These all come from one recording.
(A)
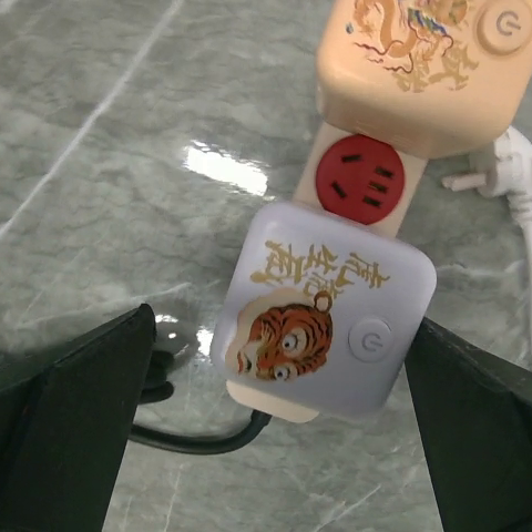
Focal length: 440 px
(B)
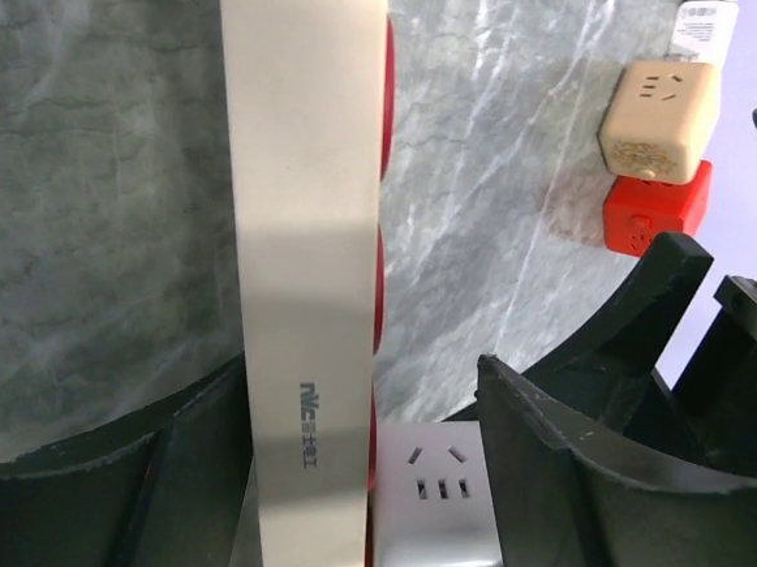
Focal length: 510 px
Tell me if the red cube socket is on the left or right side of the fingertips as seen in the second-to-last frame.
right
